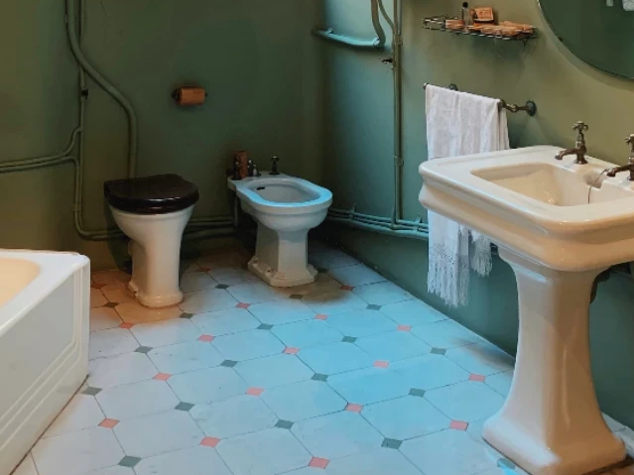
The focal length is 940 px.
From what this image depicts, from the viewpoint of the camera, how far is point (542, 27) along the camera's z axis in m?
3.05

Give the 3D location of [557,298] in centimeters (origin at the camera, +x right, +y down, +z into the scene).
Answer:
(68, 17, 262)

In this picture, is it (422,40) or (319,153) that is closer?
(422,40)

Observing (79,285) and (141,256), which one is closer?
(79,285)

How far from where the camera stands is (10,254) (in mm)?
3148

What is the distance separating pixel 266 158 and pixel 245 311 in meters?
1.00

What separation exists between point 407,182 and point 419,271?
1.25ft

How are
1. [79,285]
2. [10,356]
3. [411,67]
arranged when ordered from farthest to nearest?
[411,67] → [79,285] → [10,356]

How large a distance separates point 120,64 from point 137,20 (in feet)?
0.69

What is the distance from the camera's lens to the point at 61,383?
305cm

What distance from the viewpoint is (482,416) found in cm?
305

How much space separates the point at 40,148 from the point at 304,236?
1.19 metres

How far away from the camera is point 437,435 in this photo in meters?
2.94

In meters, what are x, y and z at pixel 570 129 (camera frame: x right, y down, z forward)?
(0.82, -0.35, 3.01)

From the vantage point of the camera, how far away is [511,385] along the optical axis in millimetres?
3008

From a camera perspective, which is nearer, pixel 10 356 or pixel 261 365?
pixel 10 356

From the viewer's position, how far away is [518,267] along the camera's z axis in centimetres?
270

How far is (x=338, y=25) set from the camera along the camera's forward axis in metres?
4.30

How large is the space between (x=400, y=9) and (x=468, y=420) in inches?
66.8

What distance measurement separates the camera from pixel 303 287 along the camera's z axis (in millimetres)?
4156

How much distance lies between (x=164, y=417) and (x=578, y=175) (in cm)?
152

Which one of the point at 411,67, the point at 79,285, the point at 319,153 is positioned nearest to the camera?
the point at 79,285

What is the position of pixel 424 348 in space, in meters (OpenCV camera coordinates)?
(0.41, 0.42, 3.54)
